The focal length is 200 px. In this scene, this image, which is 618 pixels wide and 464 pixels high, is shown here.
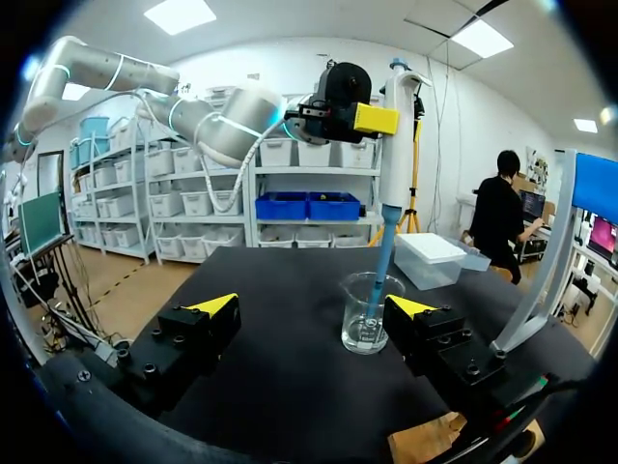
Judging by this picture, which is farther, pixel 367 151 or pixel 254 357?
pixel 367 151

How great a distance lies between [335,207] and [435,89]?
6.764 feet

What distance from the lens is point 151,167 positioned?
57.32 inches

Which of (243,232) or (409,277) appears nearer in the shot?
(409,277)

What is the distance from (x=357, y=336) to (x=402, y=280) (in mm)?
201

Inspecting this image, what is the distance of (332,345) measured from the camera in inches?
8.46

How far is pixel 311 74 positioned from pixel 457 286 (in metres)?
2.301

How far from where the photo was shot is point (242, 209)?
5.816ft

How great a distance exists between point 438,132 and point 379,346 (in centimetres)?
257.1

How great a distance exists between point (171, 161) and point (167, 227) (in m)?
0.823

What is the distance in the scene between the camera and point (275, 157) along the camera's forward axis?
5.133ft

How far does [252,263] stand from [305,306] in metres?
0.183

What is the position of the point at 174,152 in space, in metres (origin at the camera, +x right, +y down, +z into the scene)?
(-1.292, -0.690, 1.487)

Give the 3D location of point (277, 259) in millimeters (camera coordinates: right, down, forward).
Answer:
(-79, 74, 448)

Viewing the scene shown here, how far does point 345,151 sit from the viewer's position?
1518mm

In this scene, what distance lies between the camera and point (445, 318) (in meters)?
0.064

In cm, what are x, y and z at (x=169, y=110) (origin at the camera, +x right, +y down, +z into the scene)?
(-34.2, -27.6, 33.7)

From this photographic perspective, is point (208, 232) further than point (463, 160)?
No

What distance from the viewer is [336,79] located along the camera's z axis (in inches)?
8.22

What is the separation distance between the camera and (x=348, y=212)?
160.6cm

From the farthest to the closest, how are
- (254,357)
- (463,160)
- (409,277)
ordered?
1. (463,160)
2. (409,277)
3. (254,357)

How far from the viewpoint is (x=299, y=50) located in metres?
1.666

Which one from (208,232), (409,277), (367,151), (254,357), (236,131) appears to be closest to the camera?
(254,357)
